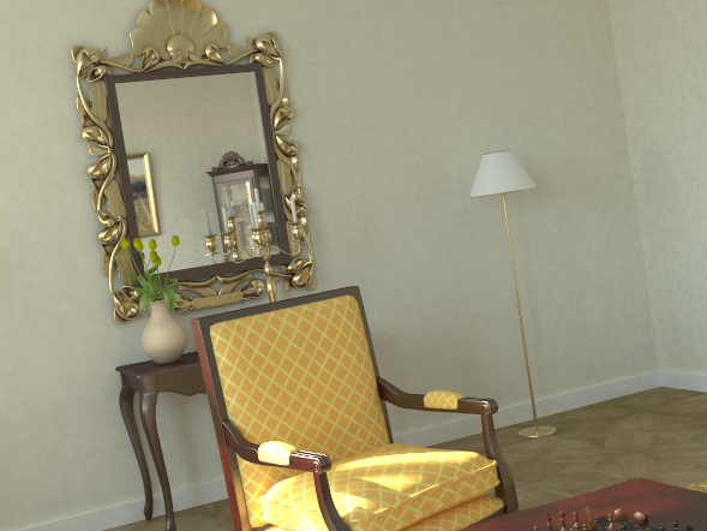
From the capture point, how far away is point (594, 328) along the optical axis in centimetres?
640

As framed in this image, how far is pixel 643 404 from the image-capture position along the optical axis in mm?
6151

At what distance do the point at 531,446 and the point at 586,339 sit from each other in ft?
3.50

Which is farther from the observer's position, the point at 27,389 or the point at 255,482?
the point at 27,389

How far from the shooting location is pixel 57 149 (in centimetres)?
513

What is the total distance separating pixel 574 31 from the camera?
20.9ft

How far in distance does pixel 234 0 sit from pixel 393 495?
3.30m

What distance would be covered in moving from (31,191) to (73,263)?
0.40m

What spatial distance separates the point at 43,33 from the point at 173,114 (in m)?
0.72

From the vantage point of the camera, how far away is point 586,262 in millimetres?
6388

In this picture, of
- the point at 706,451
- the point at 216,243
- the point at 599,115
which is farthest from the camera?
the point at 599,115

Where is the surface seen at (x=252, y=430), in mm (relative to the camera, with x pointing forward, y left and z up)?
(3315, 314, -513)

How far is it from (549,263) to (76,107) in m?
2.84

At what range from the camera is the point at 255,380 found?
3.35 meters

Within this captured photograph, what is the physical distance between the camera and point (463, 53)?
6064mm

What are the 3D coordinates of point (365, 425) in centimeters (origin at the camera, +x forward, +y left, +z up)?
(359, -4, -54)

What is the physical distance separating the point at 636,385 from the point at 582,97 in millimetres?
1775

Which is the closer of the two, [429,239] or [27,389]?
[27,389]

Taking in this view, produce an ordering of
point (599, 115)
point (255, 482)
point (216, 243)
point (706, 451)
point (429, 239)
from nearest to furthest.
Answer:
point (255, 482)
point (706, 451)
point (216, 243)
point (429, 239)
point (599, 115)

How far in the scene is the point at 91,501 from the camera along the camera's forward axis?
517 centimetres

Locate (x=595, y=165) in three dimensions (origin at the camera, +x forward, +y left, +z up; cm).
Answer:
(643, -147, 61)

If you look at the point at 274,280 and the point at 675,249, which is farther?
the point at 675,249

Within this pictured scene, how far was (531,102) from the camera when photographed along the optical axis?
6.24 m
